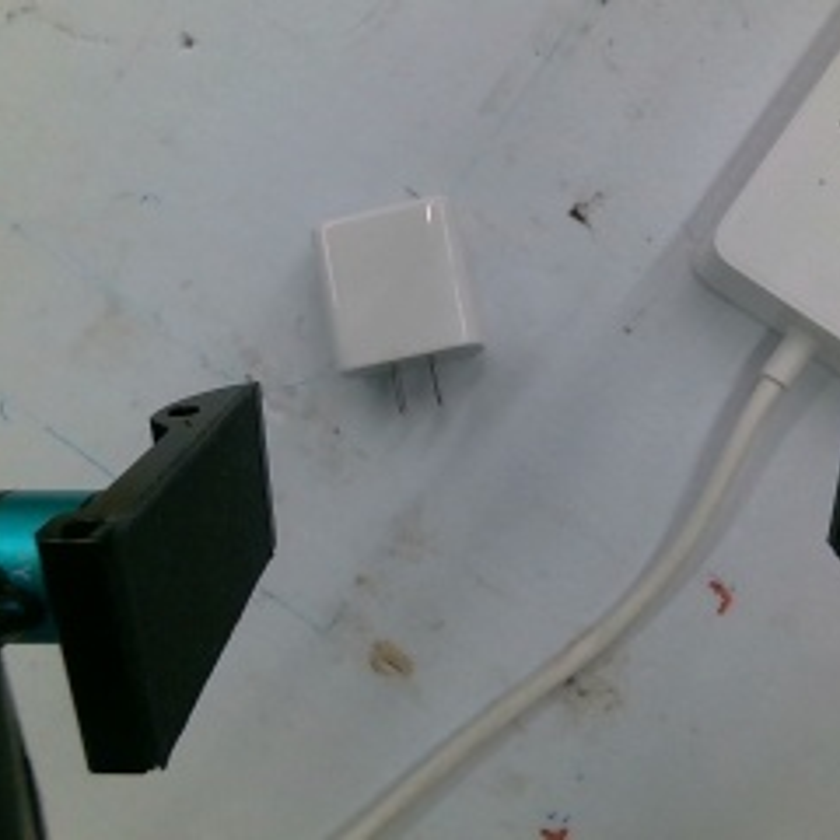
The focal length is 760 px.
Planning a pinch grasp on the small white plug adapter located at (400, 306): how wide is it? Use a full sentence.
The small white plug adapter located at (400, 306) is roughly 4.4 cm across.
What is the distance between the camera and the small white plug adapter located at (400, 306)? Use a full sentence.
Looking through the camera, the small white plug adapter located at (400, 306) is about 23.4 cm away.
